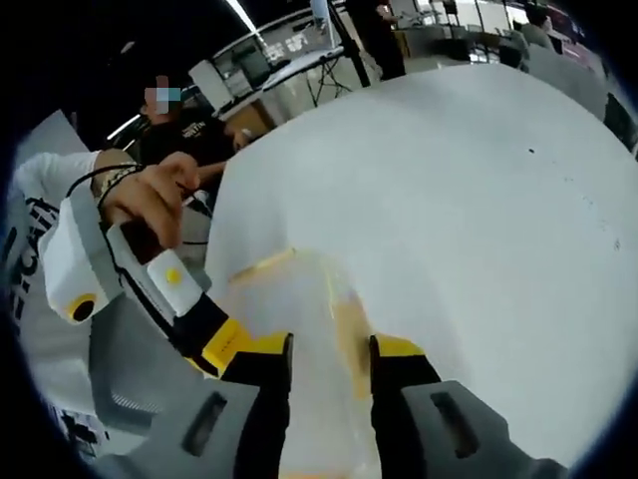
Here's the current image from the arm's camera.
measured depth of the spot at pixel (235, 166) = 52.4cm
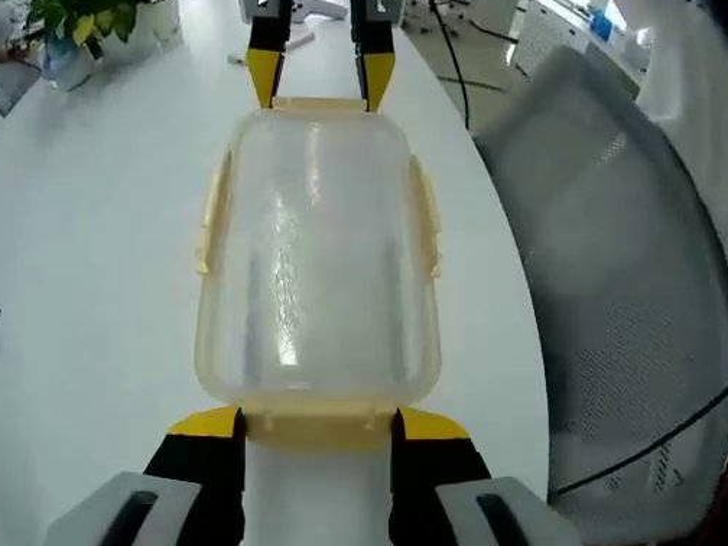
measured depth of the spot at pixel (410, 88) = 35.9cm
